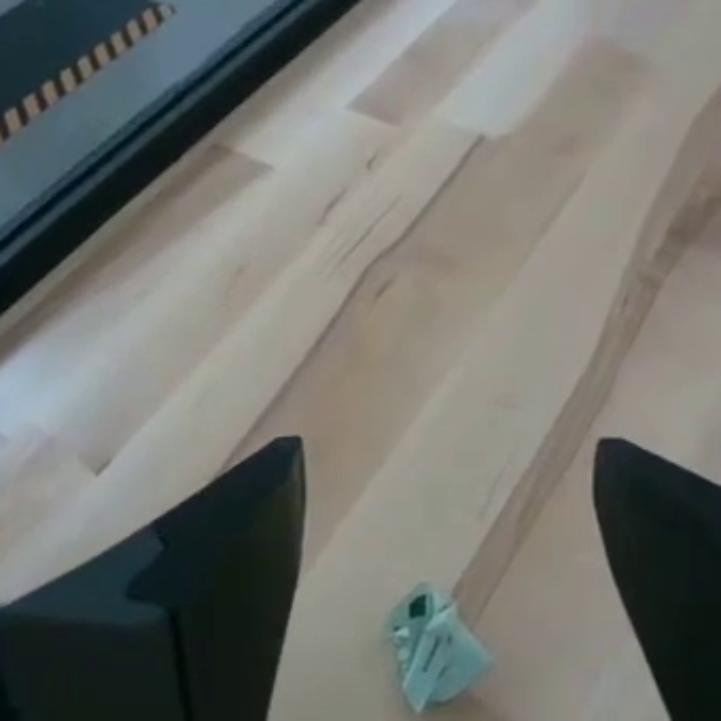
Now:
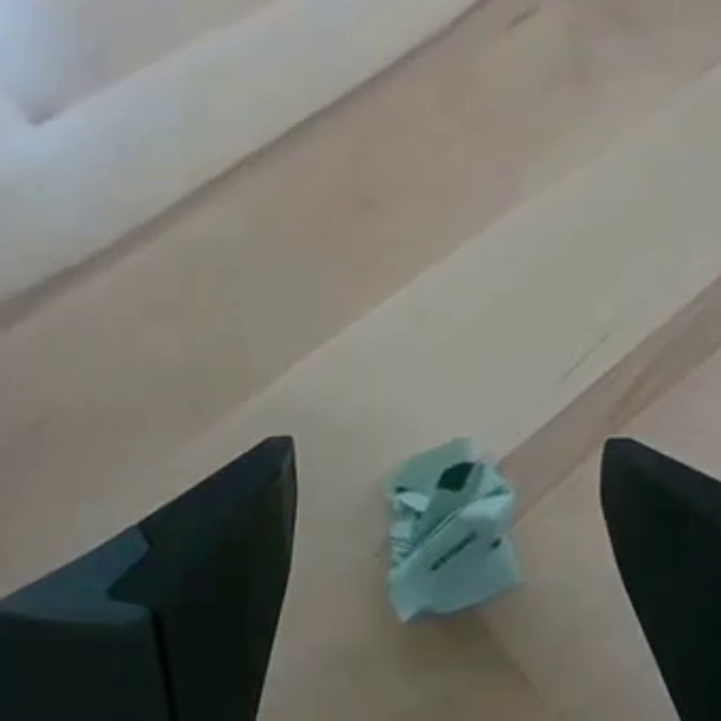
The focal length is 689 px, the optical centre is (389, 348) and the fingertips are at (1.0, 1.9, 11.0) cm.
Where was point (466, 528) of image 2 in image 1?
[433, 637]
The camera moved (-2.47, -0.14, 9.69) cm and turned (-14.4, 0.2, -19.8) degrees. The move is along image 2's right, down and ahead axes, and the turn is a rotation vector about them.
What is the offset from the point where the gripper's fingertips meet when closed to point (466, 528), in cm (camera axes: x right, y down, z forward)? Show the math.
Same point in image 1: (433, 637)
Lens distortion: small
With the camera's turn undone = (433, 637) rotated by (14.4, -0.2, 19.8) degrees = (363, 450)
Shift in x = 363 - 466 = -103 px
Pixels from centre = 363 - 389 = -26 px
Depth = (focal length * move right - pixels from centre * move ahead) / shift = (689 * (-2.47) - (-26) * 9.69) / (-103) = (-1701.83 - (-251.94)) / (-103) = -1449.89 / (-103) = 14.1 cm
Right of the camera = (x - centre x) * depth / focal length = (466 - 389) * 14.1 / 689 = 1.6 cm
Down from the camera = (y - centre y) * depth / focal length = (528 - 348) * 14.1 / 689 = 3.7 cm
From the fingertips = (right, down, depth) - fingertips = (1.6, 3.7, 14.1) - (1.0, 1.9, 11.0) = (0.6, 1.8, 3.1) cm
Would the fingertips close on that exact spot? no
